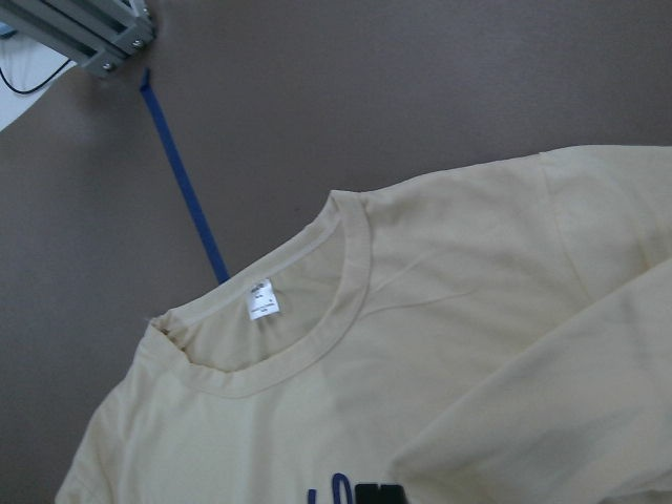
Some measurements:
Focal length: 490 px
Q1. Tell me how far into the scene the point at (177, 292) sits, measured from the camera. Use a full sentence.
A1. From the viewpoint of this photo, the point at (177, 292) is 40.3 cm away.

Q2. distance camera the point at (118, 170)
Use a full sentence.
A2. The distance between the lens and the point at (118, 170) is 44.4 cm.

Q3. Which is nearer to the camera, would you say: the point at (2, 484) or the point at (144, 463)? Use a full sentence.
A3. Between the point at (2, 484) and the point at (144, 463), the one closer to the camera is the point at (144, 463).

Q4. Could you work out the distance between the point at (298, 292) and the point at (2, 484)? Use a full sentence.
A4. A string stretched from the point at (298, 292) to the point at (2, 484) would measure 35.5 cm.

